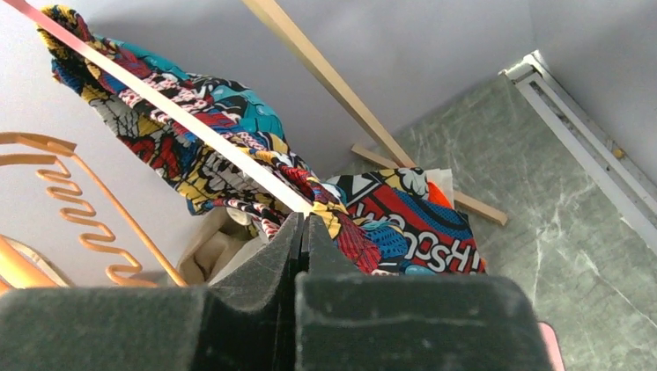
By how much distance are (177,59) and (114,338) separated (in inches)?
18.96

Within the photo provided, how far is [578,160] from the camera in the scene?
0.498 meters

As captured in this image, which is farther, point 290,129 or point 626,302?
point 290,129

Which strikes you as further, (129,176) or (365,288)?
(129,176)

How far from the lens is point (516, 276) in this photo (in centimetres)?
47.8

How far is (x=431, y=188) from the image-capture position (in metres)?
0.513

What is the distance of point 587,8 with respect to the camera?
392 millimetres

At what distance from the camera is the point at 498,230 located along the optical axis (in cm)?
50.8

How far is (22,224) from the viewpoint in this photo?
0.618m

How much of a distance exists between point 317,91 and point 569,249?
38.2 centimetres

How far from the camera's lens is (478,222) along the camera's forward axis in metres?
0.524

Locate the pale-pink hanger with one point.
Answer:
[144,90]

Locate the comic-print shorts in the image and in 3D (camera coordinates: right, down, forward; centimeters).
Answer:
[401, 221], at (8.9, 4.5, 47.3)

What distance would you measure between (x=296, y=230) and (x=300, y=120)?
482mm

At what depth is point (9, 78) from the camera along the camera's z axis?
0.423m

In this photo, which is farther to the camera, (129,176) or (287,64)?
(129,176)

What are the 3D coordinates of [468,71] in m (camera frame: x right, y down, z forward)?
(0.216, -0.175, 0.584)

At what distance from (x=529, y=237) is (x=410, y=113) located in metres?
0.260

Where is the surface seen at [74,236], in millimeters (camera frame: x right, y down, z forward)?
(-455, 91, 674)
